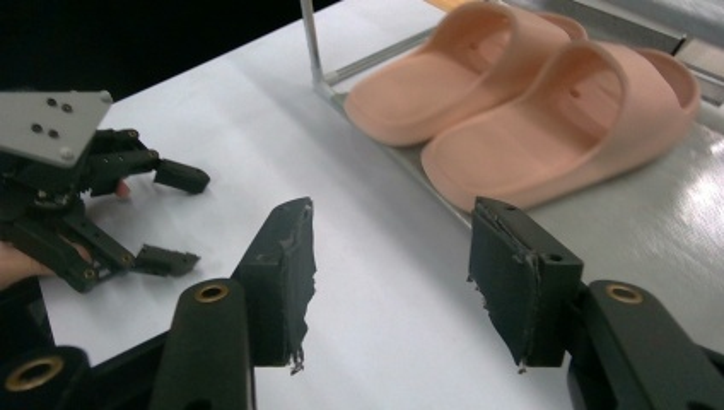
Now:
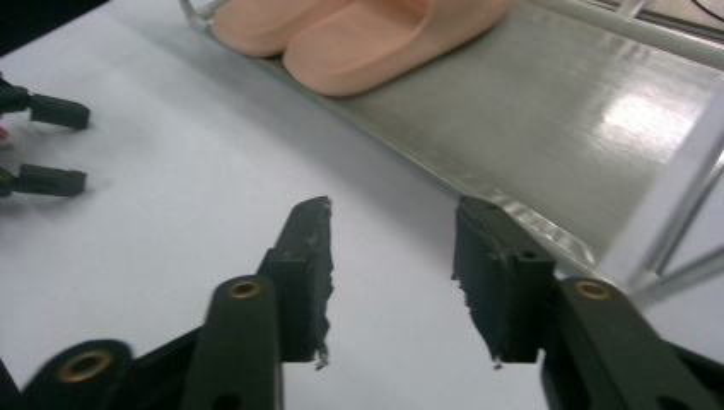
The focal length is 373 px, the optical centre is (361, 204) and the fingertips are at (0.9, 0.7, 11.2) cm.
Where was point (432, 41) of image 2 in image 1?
[596, 168]
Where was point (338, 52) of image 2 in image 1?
[488, 166]
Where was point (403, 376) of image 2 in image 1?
out of view
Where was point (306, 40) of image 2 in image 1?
[449, 143]
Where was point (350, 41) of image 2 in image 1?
[502, 155]
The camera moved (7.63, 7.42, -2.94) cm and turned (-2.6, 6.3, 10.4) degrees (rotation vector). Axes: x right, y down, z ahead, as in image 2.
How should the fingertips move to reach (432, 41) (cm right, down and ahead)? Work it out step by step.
In image 1: (596, 168)
Lens distortion: small
With the camera's turn undone = (596, 168) rotated by (2.6, -6.3, -10.4) degrees = (533, 117)
Shift in x = 533 - 432 = 101 px
Pixels from centre = 533 - 361 = 172 px
Depth = (focal length * move right - pixels from centre * move ahead) / shift = (373 * 7.63 - 172 * (-2.94)) / 101 = (2845.99 - (-505.68)) / 101 = 3351.67 / 101 = 33.2 cm
Right of the camera = (x - centre x) * depth / focal length = (432 - 361) * 33.2 / 373 = 6.3 cm
Down from the camera = (y - centre y) * depth / focal length = (41 - 204) * 33.2 / 373 = -14.5 cm
From the fingertips = (right, down, depth) - fingertips = (6.3, -14.5, 33.2) - (0.9, 0.7, 11.2) = (5.4, -15.2, 22.0) cm
Between the fingers? no
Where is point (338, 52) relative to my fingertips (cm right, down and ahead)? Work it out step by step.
In image 1: (488, 166)
Lens distortion: small
With the camera's turn undone = (488, 166) rotated by (2.6, -6.3, -10.4) degrees = (434, 132)
Shift in x = 434 - 338 = 96 px
Pixels from centre = 434 - 361 = 73 px
Depth = (focal length * move right - pixels from centre * move ahead) / shift = (373 * 7.63 - 73 * (-2.94)) / 96 = (2845.99 - (-214.62)) / 96 = 3060.61 / 96 = 31.9 cm
Right of the camera = (x - centre x) * depth / focal length = (338 - 361) * 31.9 / 373 = -2.0 cm
Down from the camera = (y - centre y) * depth / focal length = (52 - 204) * 31.9 / 373 = -13.0 cm
From the fingertips = (right, down, depth) - fingertips = (-2.0, -13.0, 31.9) - (0.9, 0.7, 11.2) = (-2.9, -13.7, 20.7) cm
Between the fingers? no
